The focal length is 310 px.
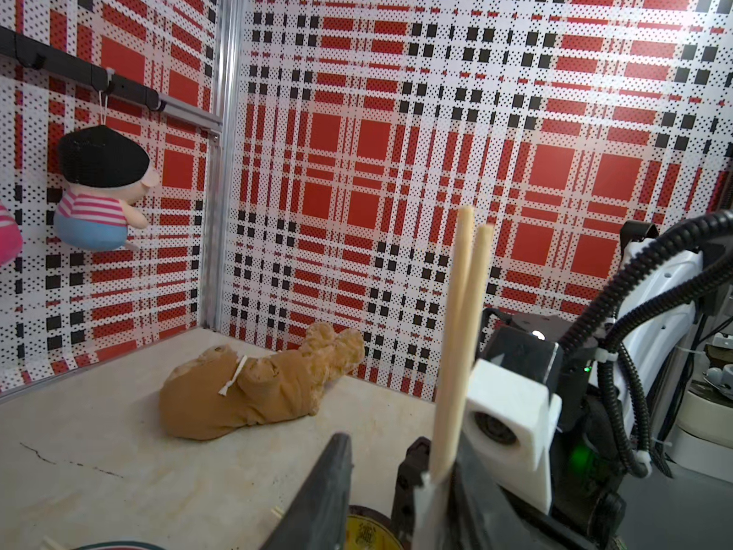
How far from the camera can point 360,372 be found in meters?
0.764

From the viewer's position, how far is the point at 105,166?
49.2 cm

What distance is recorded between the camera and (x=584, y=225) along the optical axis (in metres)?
0.559

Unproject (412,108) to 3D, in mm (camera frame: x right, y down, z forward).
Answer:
(97, -323, 631)

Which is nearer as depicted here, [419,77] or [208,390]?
[208,390]

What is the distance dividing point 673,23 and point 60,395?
1.136 meters

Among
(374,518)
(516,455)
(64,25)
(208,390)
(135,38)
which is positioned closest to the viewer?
(516,455)

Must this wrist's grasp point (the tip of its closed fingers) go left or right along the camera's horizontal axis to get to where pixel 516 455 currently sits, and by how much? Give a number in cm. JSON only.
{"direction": "right", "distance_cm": 5.1}

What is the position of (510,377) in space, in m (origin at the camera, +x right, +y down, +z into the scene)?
(0.059, 0.039, 0.121)

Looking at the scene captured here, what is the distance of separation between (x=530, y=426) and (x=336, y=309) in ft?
2.185

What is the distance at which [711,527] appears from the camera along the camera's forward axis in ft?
1.365

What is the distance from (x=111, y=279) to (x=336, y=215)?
44.6 cm

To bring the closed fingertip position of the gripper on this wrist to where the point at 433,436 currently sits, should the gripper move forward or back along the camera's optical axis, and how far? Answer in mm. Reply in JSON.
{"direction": "back", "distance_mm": 20}

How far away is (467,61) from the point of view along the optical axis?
0.586 m

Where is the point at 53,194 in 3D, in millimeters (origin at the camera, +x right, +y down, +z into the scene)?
(-484, -119, 531)

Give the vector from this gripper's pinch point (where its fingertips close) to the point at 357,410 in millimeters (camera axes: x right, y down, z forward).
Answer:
(-22, 183, 477)

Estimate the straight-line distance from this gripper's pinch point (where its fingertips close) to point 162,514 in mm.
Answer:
401

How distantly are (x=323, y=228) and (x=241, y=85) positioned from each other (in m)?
0.362

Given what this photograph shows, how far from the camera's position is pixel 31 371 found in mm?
556

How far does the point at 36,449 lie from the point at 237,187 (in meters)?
0.552

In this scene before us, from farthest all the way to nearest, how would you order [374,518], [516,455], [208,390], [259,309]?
[259,309] > [208,390] > [374,518] > [516,455]

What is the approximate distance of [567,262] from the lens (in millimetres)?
580

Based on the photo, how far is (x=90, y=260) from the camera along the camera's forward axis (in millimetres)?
602

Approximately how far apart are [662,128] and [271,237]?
2.694 ft

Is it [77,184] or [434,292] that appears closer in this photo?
[77,184]

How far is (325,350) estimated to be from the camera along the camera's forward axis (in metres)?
0.543

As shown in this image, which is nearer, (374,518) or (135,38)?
(374,518)
